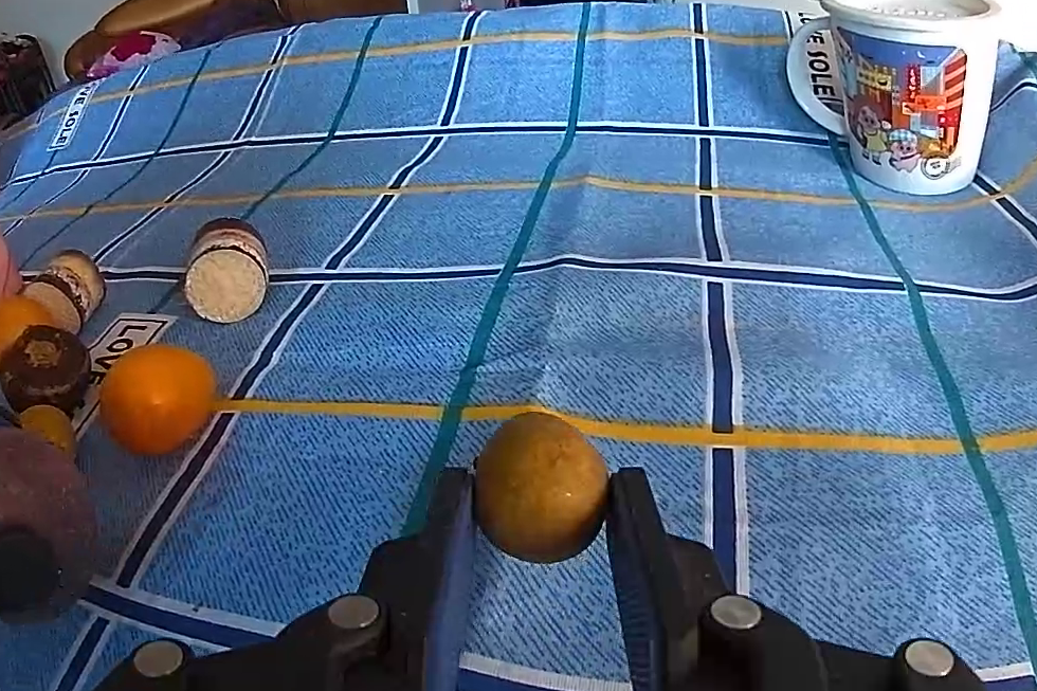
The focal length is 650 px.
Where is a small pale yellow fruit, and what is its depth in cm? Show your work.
Pixel: (542, 480)
Edges: (541, 413), (541, 562)
Span in the image = 562 − 413 = 149 px
Actual span ≈ 2.7 cm
Depth = focal length × actual span ÷ span in the image = 650 × 2.7 ÷ 149 = 11.8 cm
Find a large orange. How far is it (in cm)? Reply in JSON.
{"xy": [160, 391], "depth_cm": 17.2}
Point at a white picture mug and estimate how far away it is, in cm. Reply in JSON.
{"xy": [895, 66], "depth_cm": 25.1}
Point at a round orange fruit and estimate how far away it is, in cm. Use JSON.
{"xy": [13, 313], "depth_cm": 20.7}
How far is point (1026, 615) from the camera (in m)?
0.111
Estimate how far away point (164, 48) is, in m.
2.888
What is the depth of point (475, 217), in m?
0.288
